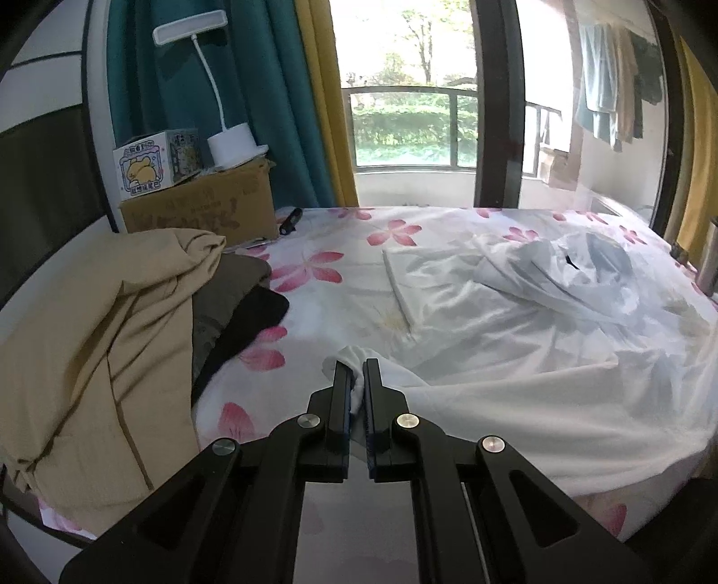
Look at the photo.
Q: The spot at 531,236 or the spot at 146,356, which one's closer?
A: the spot at 146,356
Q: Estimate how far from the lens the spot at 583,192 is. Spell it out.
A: sixty inches
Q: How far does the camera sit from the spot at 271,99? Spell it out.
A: fifteen inches
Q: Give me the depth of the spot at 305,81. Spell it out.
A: fourteen inches
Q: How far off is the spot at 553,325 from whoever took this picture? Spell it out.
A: nine inches
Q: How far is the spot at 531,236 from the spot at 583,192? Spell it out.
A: seventy-eight inches
